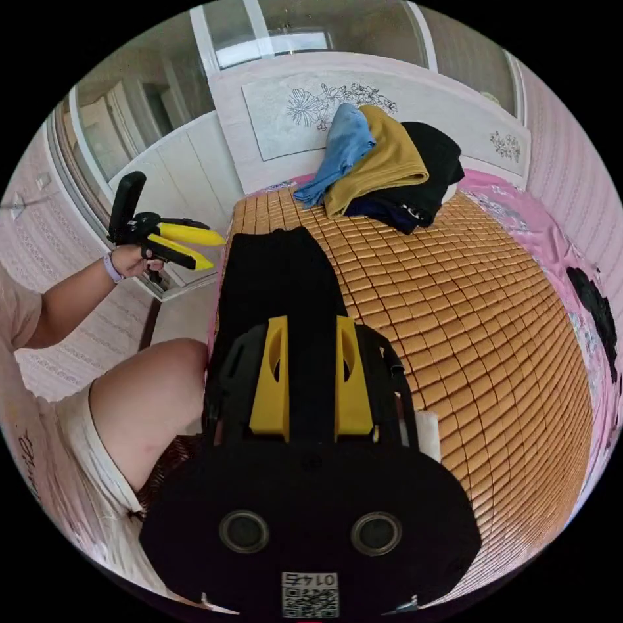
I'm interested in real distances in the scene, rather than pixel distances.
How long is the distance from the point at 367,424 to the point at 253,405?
0.044 metres

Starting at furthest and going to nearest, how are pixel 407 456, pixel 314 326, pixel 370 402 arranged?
pixel 314 326 → pixel 370 402 → pixel 407 456

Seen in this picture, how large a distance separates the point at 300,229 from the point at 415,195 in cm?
24.1

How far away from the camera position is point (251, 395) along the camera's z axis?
0.221 ft

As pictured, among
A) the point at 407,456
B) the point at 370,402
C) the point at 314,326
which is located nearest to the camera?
the point at 407,456

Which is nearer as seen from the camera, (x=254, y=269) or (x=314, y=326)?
(x=314, y=326)

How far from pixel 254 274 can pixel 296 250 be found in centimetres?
8.7

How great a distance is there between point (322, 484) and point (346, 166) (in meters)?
0.417

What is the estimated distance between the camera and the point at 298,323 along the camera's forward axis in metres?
0.246

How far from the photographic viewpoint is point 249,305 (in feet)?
0.883

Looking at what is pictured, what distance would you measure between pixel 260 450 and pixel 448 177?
0.488 m

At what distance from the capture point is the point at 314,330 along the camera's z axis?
23.8cm

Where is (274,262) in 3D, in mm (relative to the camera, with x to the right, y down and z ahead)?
(-65, -86, 314)

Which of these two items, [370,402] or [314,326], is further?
[314,326]

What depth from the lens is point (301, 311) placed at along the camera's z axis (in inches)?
9.99

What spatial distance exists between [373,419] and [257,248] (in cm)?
35.0

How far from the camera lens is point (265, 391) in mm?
69

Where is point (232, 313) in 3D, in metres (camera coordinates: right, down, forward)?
(-0.119, 0.002, 0.266)

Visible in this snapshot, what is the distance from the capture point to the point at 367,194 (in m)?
0.347

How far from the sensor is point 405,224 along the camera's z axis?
32.8 cm

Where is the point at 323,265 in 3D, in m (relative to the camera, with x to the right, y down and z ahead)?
(0.018, -0.074, 0.295)

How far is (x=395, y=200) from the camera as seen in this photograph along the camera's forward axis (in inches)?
12.38
